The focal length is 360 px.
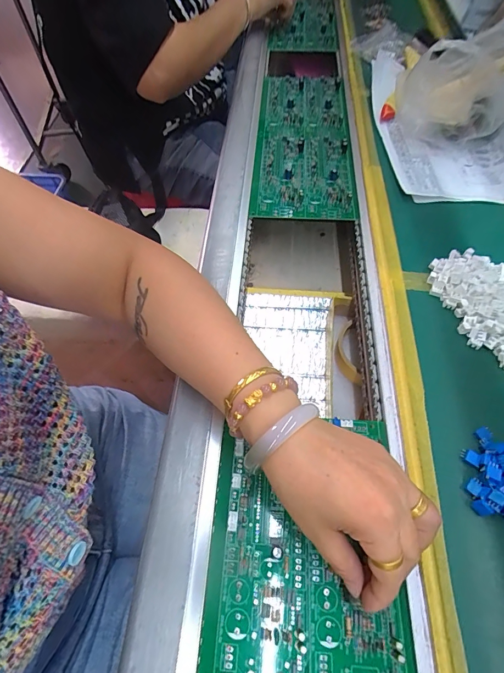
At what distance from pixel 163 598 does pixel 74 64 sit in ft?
3.181

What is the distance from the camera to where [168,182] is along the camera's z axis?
864 mm

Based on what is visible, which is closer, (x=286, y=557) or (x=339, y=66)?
(x=286, y=557)

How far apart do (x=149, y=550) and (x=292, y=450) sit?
129 mm

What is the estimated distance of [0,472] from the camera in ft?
0.775

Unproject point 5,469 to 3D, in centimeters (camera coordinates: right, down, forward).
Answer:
(-16.4, 8.9, 24.0)

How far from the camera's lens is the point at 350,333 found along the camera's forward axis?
1.460 feet

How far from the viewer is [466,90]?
46.3cm

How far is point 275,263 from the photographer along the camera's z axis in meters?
0.551

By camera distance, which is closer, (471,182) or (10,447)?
(10,447)

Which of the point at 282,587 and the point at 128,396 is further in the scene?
the point at 128,396

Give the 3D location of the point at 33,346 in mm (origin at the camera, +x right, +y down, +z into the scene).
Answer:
(-161, 7, 265)

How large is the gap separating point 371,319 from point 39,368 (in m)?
0.301

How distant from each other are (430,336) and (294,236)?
30.1 cm

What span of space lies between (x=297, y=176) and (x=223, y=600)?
47.6 centimetres

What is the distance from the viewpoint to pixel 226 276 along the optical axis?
0.386 m

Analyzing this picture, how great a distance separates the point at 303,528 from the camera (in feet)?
0.715

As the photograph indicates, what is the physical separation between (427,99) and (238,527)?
539 millimetres

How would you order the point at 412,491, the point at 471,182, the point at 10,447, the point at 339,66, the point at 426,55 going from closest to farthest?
the point at 412,491, the point at 10,447, the point at 426,55, the point at 471,182, the point at 339,66

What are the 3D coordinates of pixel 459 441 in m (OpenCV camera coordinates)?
(0.165, 0.084, 0.288)

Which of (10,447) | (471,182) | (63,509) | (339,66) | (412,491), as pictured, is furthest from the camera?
(339,66)

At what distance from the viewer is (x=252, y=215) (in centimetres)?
45.5

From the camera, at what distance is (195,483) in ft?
0.909
